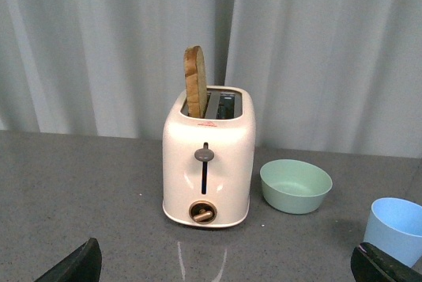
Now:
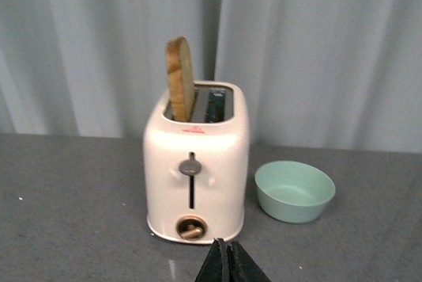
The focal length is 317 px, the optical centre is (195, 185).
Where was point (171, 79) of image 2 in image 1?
[188, 81]
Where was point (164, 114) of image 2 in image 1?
[181, 111]
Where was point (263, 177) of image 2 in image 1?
[267, 174]
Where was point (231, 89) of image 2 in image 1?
[240, 93]
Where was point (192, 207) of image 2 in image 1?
[204, 193]
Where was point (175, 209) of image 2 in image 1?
[188, 194]
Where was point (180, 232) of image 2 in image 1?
[193, 215]
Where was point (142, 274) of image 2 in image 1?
[158, 252]
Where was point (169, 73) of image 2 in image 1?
[186, 76]
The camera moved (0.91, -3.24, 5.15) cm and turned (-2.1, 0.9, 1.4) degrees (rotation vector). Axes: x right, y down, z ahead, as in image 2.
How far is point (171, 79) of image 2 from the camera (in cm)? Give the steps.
Match in image 1: (188, 81)
Lens distortion: small
Without the rotation = (188, 81) rotated by (2.1, -0.9, -1.4) degrees = (180, 68)
Disparity in y = 68 - 79 = -11 px
Pixels from centre = 68 - 185 = -117 px
Depth = (focal length * move down - pixels from centre * move ahead) / disparity = (317 * (-3.24) - (-117) * 5.15) / (-11) = (-1027.08 - (-602.55)) / (-11) = -424.53 / (-11) = 38.6 cm
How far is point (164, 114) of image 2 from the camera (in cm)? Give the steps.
Match in image 1: (181, 111)
Lens distortion: small
Without the rotation = (181, 111) rotated by (2.1, -0.9, -1.4) degrees = (174, 99)
Disparity in y = 99 - 114 = -15 px
Pixels from centre = 99 - 185 = -86 px
Depth = (focal length * move down - pixels from centre * move ahead) / disparity = (317 * (-3.24) - (-86) * 5.15) / (-15) = (-1027.08 - (-442.9)) / (-15) = -584.18 / (-15) = 38.9 cm
